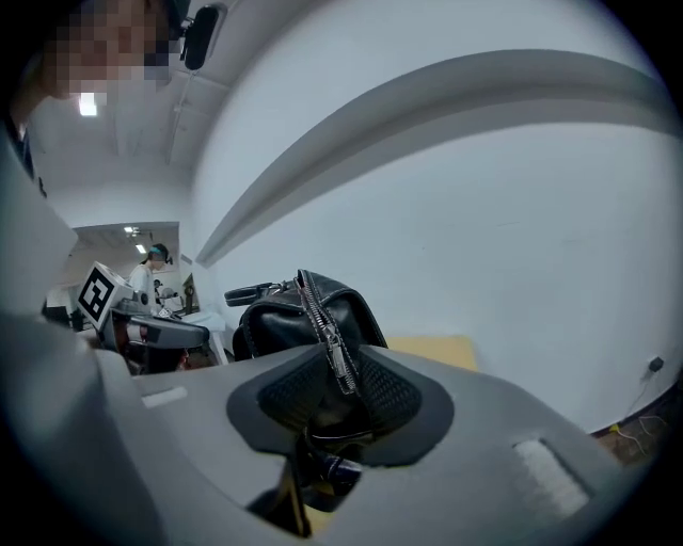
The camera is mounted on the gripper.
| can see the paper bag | No. |
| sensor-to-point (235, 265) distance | 116.2 cm. |
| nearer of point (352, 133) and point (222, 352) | Point (352, 133). |
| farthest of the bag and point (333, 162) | Point (333, 162). |
